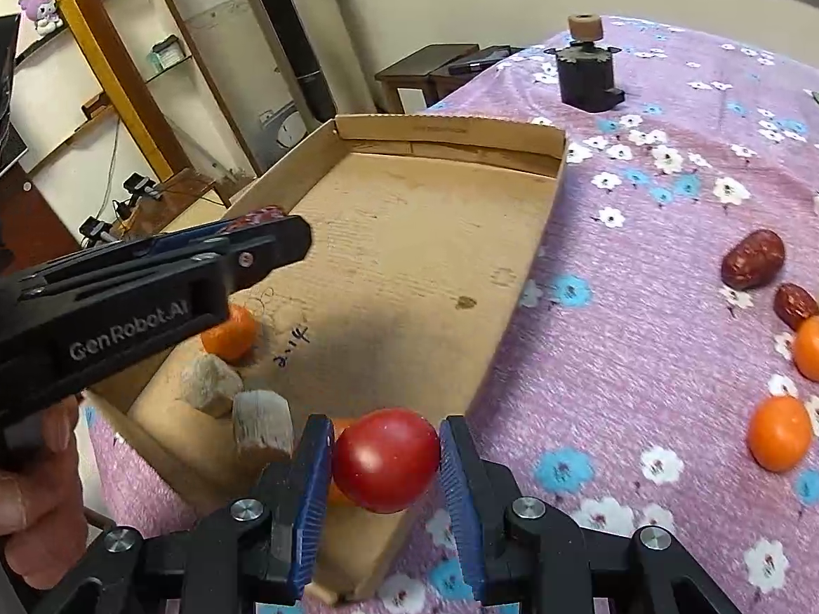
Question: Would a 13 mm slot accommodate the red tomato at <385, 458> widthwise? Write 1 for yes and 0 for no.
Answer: 0

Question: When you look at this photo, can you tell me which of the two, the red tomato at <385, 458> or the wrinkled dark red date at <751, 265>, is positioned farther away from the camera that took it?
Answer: the wrinkled dark red date

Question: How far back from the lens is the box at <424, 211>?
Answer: approximately 291 mm

